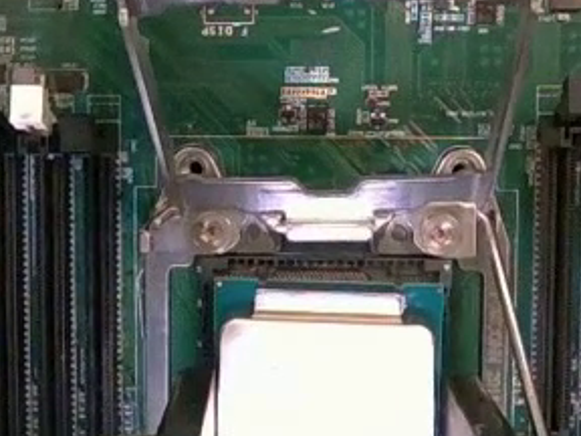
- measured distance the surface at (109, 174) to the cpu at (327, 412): 0.066 m
